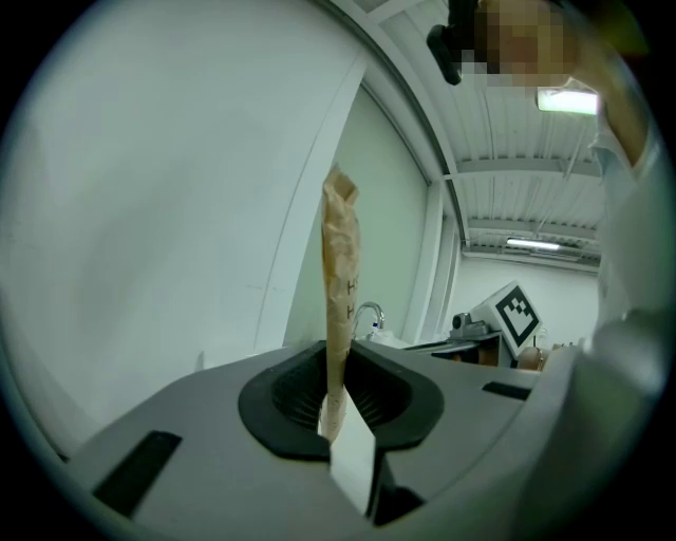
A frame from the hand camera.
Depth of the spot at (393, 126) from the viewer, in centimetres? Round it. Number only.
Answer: 109
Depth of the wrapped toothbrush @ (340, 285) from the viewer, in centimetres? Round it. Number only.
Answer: 8
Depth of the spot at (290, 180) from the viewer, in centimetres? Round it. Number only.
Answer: 43
